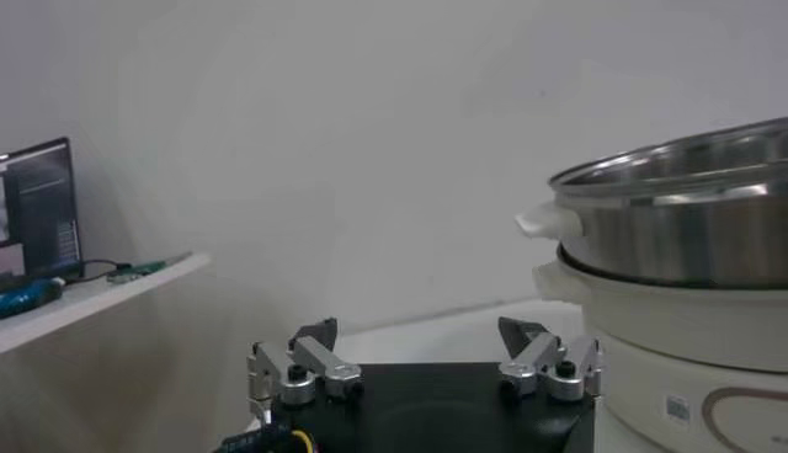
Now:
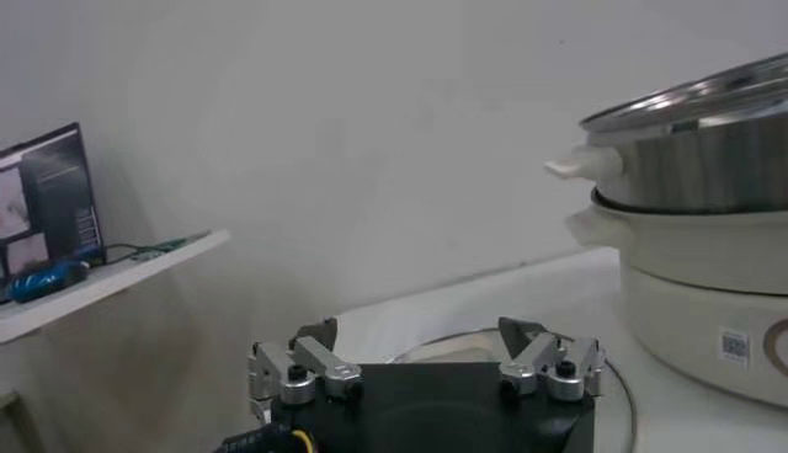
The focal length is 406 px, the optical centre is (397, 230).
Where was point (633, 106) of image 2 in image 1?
[599, 165]
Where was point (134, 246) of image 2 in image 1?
[114, 263]
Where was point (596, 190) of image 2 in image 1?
[561, 245]
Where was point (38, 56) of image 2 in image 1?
[34, 69]
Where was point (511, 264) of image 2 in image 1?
[487, 301]
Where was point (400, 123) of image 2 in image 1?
[386, 159]
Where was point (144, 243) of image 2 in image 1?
[125, 260]
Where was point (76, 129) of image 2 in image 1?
[66, 144]
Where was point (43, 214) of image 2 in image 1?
[23, 225]
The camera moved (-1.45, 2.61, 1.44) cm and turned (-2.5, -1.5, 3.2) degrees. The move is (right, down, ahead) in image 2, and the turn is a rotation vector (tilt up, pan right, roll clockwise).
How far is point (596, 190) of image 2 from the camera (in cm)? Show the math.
Match in image 1: (561, 245)
Lens distortion: small
Without the rotation = (561, 245) rotated by (2.5, 1.5, -3.2) degrees = (574, 218)
Parallax in y = 218 − 190 = 28 px
Pixels from centre = 218 − 230 = -12 px
Depth = (focal length × move down − pixels from centre × move ahead) ÷ parallax = (406 × 2.61 − (-12) × 1.44) ÷ 28 = (1059.66 − (-17.28)) ÷ 28 = 1076.94 ÷ 28 = 38.5 cm
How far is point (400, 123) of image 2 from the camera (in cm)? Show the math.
Match in image 1: (386, 159)
Lens distortion: small
Without the rotation = (386, 159) rotated by (2.5, 1.5, -3.2) degrees = (392, 141)
Parallax in y = 141 − 123 = 18 px
Pixels from centre = 141 − 230 = -89 px
Depth = (focal length × move down − pixels from centre × move ahead) ÷ parallax = (406 × 2.61 − (-89) × 1.44) ÷ 18 = (1059.66 − (-128.16)) ÷ 18 = 1187.82 ÷ 18 = 66.0 cm
